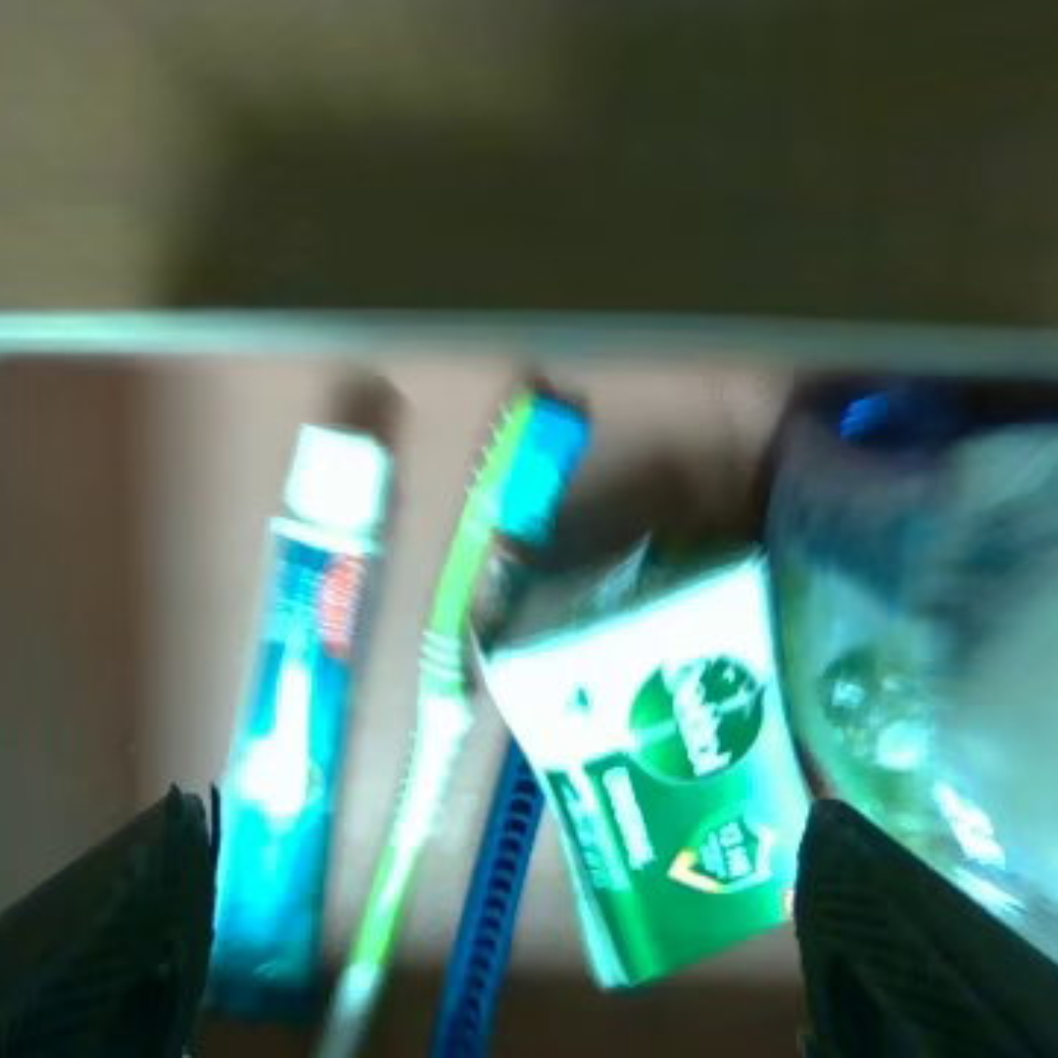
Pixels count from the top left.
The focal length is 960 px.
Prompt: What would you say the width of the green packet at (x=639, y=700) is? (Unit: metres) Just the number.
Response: 0.052

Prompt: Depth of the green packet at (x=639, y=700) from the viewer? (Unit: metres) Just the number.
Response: 0.193

